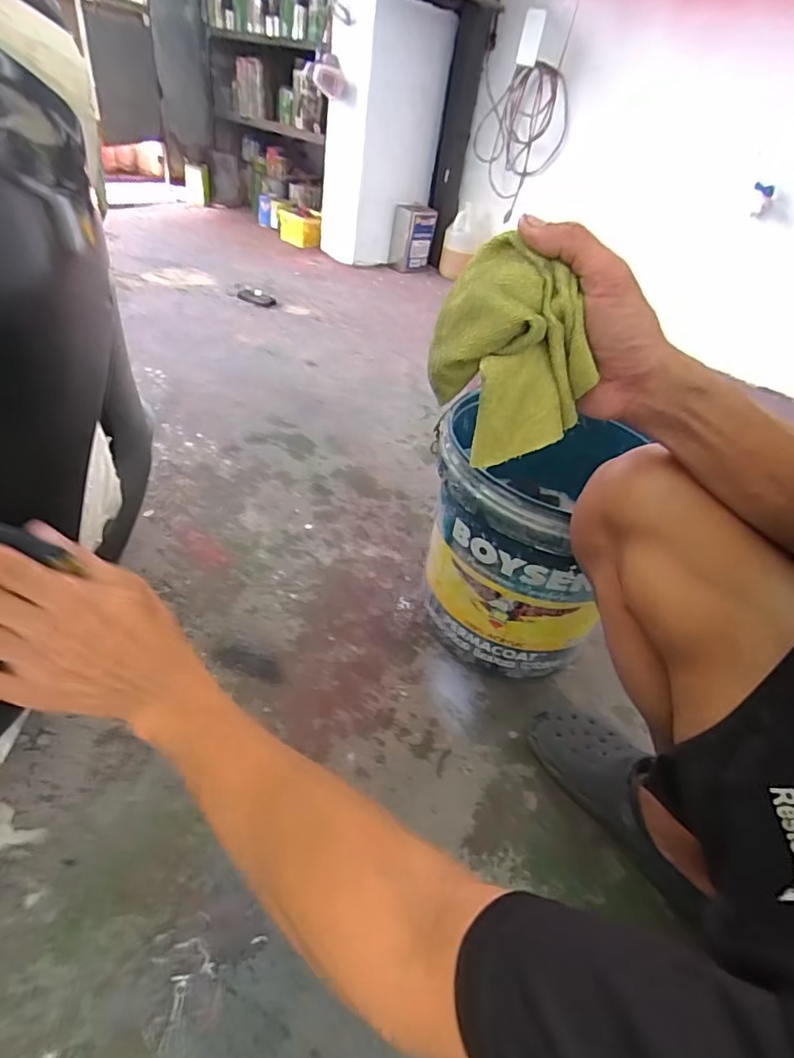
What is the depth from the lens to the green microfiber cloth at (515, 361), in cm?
36.8
